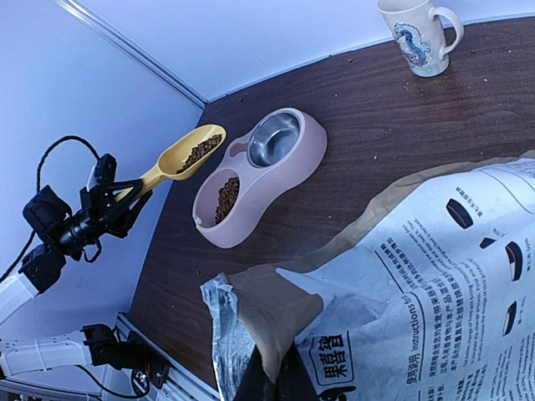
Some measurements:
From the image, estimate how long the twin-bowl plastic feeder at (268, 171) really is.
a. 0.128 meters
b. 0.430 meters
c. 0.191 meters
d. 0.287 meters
d
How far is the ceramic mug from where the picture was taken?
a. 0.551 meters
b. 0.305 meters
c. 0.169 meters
b
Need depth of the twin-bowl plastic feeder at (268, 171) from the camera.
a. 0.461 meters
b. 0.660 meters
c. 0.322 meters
a
